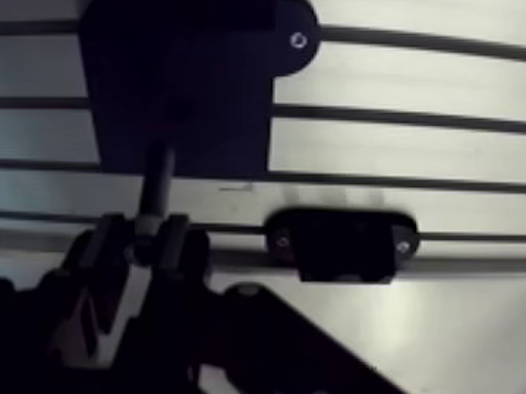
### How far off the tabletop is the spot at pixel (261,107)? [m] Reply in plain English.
Its height is 0.070 meters.

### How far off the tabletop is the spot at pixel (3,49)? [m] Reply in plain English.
It's 0.000 meters up.

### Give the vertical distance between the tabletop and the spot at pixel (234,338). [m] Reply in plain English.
Its height is 0.184 meters.

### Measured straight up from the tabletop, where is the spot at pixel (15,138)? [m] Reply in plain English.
Its height is 0.000 meters.

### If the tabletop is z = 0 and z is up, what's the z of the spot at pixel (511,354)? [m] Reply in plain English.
Its height is 0.016 meters.

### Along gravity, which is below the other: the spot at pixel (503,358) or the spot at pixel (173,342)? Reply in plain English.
It's the spot at pixel (503,358).

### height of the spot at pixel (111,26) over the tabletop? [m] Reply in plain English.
Its height is 0.066 meters.

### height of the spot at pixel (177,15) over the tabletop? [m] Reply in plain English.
Its height is 0.058 meters.

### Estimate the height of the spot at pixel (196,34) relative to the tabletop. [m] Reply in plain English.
Its height is 0.069 meters.

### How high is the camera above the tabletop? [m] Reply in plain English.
The camera is at 0.246 meters.

